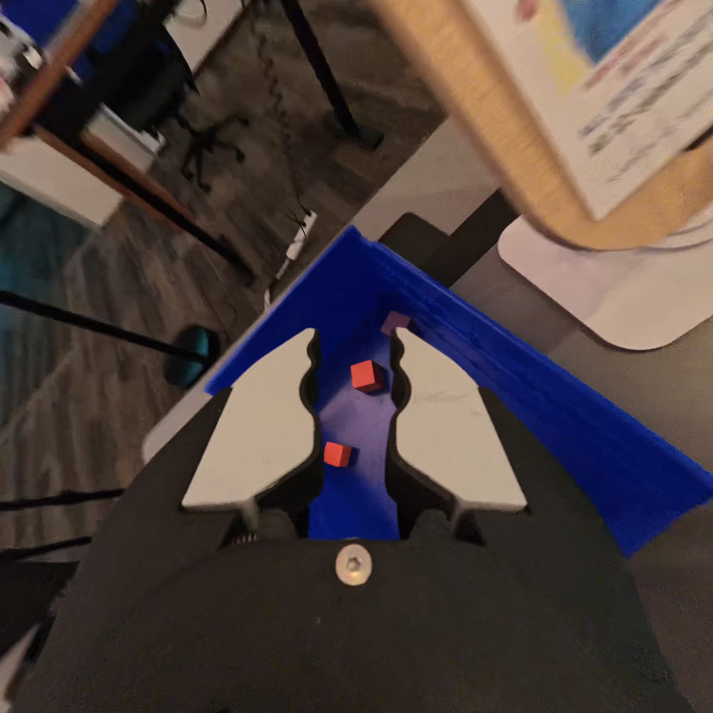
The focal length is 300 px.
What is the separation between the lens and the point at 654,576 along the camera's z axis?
197 millimetres

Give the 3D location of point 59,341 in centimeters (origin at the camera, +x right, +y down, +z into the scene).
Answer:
(-268.4, -13.6, 270.8)

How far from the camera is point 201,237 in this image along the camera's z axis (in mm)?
1631

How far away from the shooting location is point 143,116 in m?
1.85

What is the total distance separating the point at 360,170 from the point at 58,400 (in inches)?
112.81

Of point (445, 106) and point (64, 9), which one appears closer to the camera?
point (445, 106)

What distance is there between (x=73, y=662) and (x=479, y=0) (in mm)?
179

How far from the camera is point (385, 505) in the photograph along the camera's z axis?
11.12 inches

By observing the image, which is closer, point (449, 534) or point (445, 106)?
point (449, 534)

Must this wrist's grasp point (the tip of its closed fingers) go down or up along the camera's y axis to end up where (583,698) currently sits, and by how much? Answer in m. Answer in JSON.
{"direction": "down", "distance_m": 0.053}

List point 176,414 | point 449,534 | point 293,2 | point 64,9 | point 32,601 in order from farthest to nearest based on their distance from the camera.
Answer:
point 293,2 → point 64,9 → point 32,601 → point 176,414 → point 449,534

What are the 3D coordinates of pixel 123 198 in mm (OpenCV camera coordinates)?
(-2380, -1612, 3060)

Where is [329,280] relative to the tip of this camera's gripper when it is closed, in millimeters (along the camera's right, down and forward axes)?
(-27, -63, 150)

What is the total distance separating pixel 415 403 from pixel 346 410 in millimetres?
249

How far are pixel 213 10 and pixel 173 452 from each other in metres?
4.60

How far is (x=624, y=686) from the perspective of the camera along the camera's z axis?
0.04 metres

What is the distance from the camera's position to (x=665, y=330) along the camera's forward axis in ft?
0.75

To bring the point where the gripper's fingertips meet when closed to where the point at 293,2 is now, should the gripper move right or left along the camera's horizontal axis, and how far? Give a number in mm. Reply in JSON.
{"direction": "left", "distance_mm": 265}

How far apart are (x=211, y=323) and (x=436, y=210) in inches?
68.55

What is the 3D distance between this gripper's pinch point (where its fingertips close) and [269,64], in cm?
334.6

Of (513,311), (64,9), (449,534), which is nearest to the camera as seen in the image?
(449,534)

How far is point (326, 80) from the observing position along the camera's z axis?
1.50 meters

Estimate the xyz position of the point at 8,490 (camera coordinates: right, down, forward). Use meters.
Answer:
(-2.695, 1.039, 2.315)

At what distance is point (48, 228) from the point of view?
12.919ft

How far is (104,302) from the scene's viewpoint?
2540mm

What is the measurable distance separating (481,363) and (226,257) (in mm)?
1849
